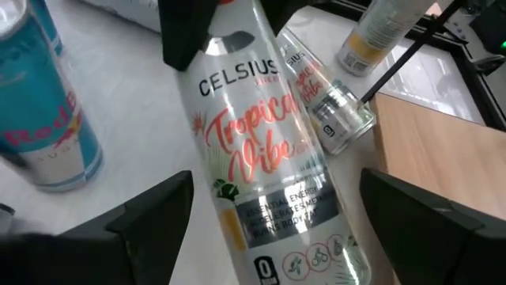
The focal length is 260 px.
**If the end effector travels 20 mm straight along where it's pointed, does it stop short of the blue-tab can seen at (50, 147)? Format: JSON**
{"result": true}

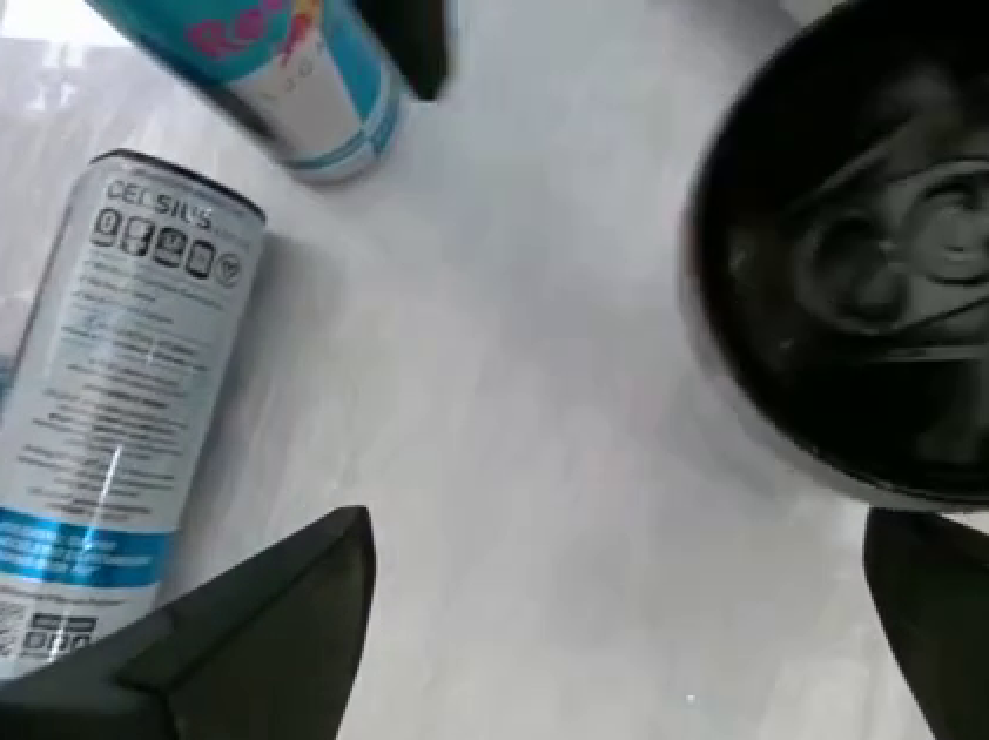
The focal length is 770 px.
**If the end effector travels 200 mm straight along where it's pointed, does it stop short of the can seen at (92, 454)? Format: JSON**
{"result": false}

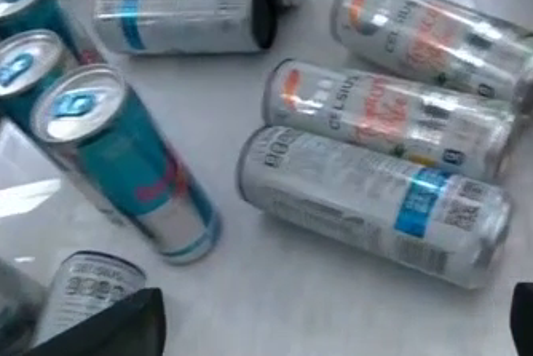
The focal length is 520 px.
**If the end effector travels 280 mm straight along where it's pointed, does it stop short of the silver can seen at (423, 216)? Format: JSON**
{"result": false}

